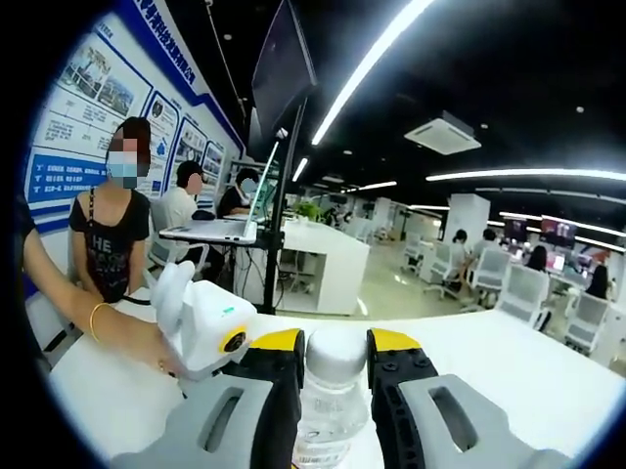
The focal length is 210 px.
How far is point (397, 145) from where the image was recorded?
13.198 ft

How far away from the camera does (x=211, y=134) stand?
280.2 cm

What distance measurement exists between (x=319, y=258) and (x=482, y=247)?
6.968ft

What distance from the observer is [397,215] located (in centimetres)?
518.7

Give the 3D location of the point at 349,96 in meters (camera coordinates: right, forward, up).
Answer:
(0.209, 2.311, 1.898)

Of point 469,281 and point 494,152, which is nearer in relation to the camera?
point 469,281

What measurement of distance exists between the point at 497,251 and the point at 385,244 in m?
3.13

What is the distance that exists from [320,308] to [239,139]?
4673mm

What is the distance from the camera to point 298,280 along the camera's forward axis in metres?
2.55

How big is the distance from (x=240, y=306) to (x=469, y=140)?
142.64 inches

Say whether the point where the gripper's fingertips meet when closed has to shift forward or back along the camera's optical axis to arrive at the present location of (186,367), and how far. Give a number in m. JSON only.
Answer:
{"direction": "back", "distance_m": 0.030}

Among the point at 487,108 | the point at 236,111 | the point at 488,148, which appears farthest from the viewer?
the point at 236,111

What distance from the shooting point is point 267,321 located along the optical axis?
15.43 inches

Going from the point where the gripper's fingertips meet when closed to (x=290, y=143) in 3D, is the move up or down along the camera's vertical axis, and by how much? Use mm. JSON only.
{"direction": "up", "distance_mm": 362}

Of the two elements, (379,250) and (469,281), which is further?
(379,250)

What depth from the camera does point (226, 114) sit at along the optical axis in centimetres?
311.2

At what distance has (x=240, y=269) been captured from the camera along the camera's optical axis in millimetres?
1611

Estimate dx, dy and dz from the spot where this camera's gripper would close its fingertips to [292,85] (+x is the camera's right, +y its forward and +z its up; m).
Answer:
(-0.114, 0.283, 0.437)

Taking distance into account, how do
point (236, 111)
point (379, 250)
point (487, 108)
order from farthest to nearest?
point (379, 250) > point (236, 111) > point (487, 108)

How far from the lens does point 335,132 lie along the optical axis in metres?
4.07

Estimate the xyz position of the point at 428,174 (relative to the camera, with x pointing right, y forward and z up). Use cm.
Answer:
(229.2, 449.9, 153.6)

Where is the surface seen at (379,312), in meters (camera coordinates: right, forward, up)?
(0.525, 2.283, -0.868)

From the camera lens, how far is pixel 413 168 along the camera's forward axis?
4814mm

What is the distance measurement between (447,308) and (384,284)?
110.8 centimetres

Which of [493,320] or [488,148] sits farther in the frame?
[488,148]

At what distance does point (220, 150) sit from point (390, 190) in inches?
162.60

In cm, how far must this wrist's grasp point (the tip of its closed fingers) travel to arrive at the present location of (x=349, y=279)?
186.1
